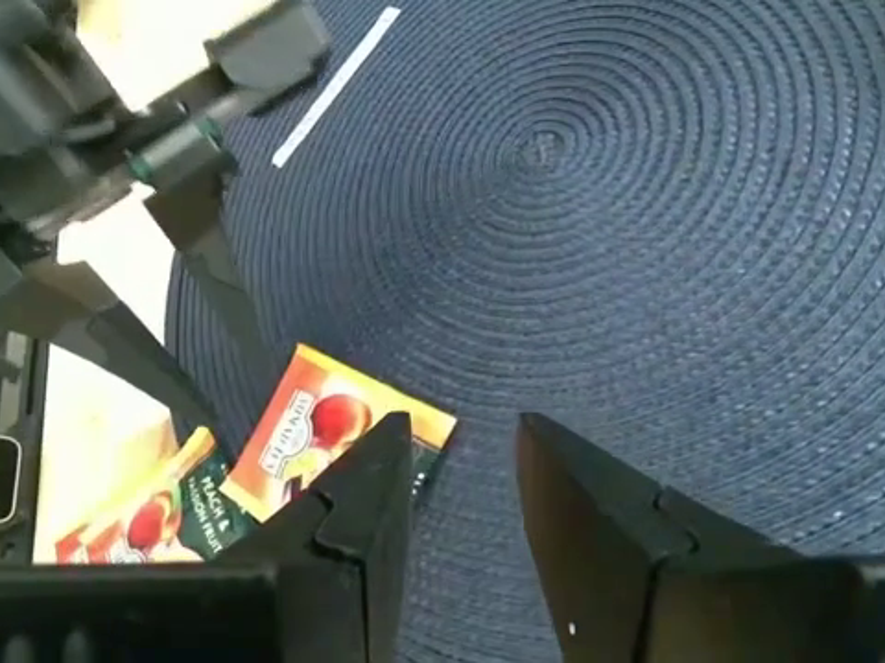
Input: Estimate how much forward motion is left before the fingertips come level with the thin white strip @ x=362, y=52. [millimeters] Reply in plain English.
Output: Only counting the approach direction, the thin white strip @ x=362, y=52 is forward of the fingertip plane by 223 millimeters.
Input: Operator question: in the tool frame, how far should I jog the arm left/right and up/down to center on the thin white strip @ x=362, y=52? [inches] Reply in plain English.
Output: To center the thin white strip @ x=362, y=52 on the tool axis, the gripper moves 1.4 inches left and 3.2 inches up.
